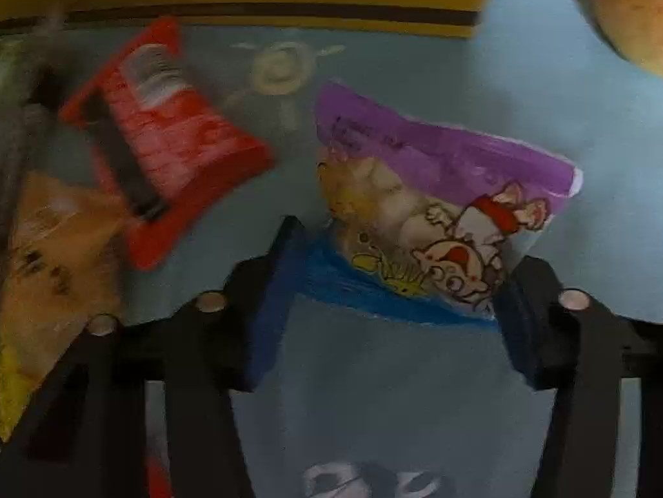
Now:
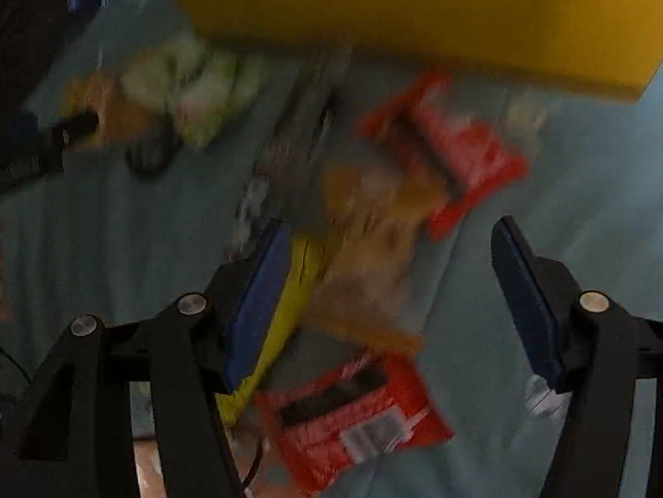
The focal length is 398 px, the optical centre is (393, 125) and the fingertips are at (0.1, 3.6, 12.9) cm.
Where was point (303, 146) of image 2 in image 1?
out of view
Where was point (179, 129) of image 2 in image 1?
out of view
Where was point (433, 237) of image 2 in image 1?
[139, 267]
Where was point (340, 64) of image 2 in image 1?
[47, 37]
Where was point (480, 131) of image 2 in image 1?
[190, 105]
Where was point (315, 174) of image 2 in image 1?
[15, 197]
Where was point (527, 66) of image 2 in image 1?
[293, 4]
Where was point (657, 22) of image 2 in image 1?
out of view
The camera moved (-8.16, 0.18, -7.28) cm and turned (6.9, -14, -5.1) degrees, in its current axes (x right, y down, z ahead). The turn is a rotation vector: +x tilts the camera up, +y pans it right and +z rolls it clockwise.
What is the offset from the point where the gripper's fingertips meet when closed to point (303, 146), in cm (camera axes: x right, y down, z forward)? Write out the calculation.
Same point in image 1: out of view, so can't triangulate
Depth ≈ 21.4 cm
Right of the camera = (x − centre x) × depth / focal length = (303 − 393) × 21.4 / 398 = -4.8 cm
Down from the camera = (y − centre y) × depth / focal length = (146 − 125) × 21.4 / 398 = 1.1 cm
Offset = (right, down, depth) − fingertips = (-4.8, 1.1, 21.4) − (0.1, 3.6, 12.9) = (-4.9, -2.5, 8.5) cm
Between the fingers? no
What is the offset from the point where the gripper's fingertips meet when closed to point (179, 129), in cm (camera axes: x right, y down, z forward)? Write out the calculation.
Same point in image 1: out of view, so can't triangulate
Depth ≈ 23.5 cm
Right of the camera ≈ -14.1 cm
Down from the camera ≈ 0.3 cm
Offset = (right, down, depth) − fingertips = (-14.1, 0.3, 23.5) − (0.1, 3.6, 12.9) = (-14.2, -3.3, 10.6) cm
Between the fingers? no
